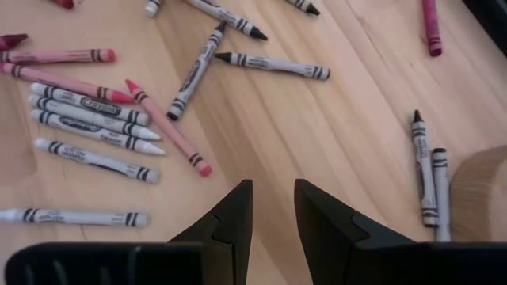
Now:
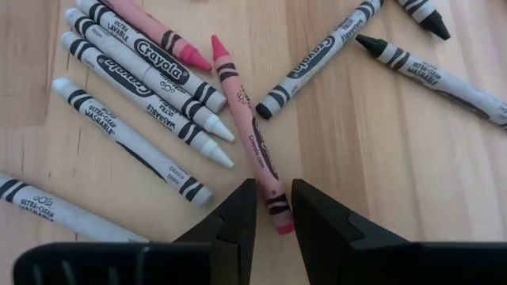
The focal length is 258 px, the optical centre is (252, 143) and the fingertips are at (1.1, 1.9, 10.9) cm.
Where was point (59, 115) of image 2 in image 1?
[44, 162]
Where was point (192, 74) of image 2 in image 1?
[122, 107]
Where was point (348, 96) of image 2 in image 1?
[221, 90]
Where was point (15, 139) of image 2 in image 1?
[21, 187]
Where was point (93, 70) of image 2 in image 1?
[58, 127]
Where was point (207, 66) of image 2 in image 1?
[130, 99]
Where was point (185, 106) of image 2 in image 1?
[124, 128]
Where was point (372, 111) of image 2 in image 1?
[238, 94]
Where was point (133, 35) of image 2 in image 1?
[78, 96]
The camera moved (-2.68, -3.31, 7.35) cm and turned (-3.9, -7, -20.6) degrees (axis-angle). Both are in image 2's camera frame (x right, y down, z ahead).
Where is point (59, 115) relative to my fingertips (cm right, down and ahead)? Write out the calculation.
Same point in image 1: (44, 162)
Lens distortion: small
With the camera's turn undone = (44, 162) rotated by (3.9, 7, 20.6) degrees = (99, 81)
Shift in x = 99 − 59 = 40 px
Pixels from centre = 99 − 252 = -153 px
Depth = (focal length × move right − pixels from centre × move ahead) / shift = (258 × (-2.68) − (-153) × 7.35) / 40 = (-691.44 − (-1124.55)) / 40 = 433.11 / 40 = 10.8 cm
Right of the camera ≈ -8.3 cm
Down from the camera ≈ -1.2 cm
Offset = (right, down, depth) − fingertips = (-8.3, -1.2, 10.8) − (1.1, 1.9, 10.9) = (-9.4, -3.1, -0.1) cm
Between the fingers? no
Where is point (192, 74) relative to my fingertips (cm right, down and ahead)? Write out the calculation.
Same point in image 1: (122, 107)
Lens distortion: small
With the camera's turn undone = (122, 107) rotated by (3.9, 7, 20.6) degrees = (180, 55)
Shift in y = 55 − 74 = -19 px
Pixels from centre = 55 − 143 = -88 px
Depth = (focal length × move down − pixels from centre × move ahead) / shift = (258 × (-3.31) − (-88) × 7.35) / (-19) = (-853.98 − (-646.8)) / (-19) = -207.18 / (-19) = 10.9 cm
Right of the camera = (x − centre x) × depth / focal length = (192 − 252) × 10.9 / 258 = -2.5 cm
Down from the camera = (y − centre y) × depth / focal length = (74 − 143) × 10.9 / 258 = -2.9 cm
Offset = (right, down, depth) − fingertips = (-2.5, -2.9, 10.9) − (1.1, 1.9, 10.9) = (-3.6, -4.8, 0.0) cm
Between the fingers? no
